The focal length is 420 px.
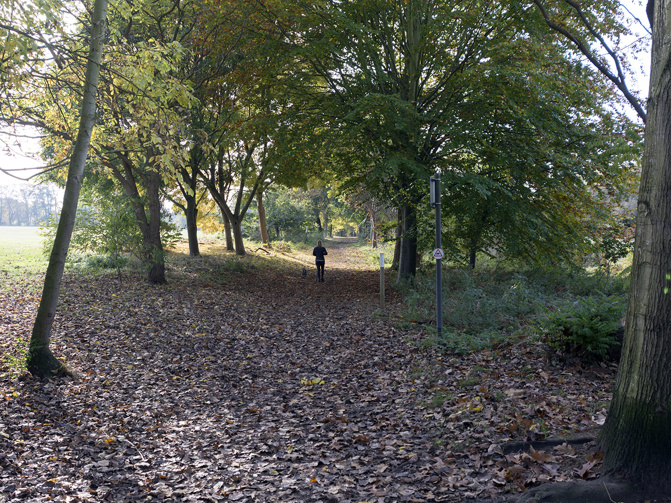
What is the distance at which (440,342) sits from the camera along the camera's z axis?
7754 mm

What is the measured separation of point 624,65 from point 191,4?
11.4 metres

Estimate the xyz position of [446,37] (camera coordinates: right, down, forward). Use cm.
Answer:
(335, -648, 1288)

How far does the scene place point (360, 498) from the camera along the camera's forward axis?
3.68 meters

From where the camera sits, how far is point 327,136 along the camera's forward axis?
13.3 m

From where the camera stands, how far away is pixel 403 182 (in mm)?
14692

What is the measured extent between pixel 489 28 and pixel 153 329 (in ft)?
40.0

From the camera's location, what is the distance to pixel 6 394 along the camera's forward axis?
567 centimetres

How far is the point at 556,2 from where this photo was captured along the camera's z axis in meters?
10.8

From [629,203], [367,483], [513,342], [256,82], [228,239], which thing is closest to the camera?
[367,483]

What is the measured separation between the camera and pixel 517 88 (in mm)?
10897

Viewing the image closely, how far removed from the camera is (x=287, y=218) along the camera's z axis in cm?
3954

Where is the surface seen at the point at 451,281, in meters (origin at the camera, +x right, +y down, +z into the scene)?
(3.57, 0.92, 13.16)

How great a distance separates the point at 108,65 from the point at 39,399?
5.70 metres

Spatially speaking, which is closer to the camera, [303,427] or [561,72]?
[303,427]

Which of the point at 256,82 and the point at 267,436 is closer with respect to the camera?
the point at 267,436

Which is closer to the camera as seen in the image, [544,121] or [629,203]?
[544,121]

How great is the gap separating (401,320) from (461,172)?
16.9 feet

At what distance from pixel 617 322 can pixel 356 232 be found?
233 feet

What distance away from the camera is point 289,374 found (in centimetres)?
739

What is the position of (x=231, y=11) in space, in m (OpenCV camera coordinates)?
(-2.99, -6.92, 12.05)

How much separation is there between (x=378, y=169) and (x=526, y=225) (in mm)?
4412

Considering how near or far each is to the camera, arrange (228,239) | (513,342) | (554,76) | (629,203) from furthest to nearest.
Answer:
(228,239) → (629,203) → (554,76) → (513,342)
